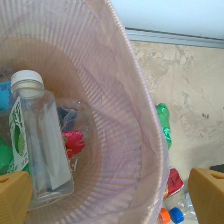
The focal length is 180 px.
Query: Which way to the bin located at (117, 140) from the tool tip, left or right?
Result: right
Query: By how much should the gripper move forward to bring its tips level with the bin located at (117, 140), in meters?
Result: 0.084
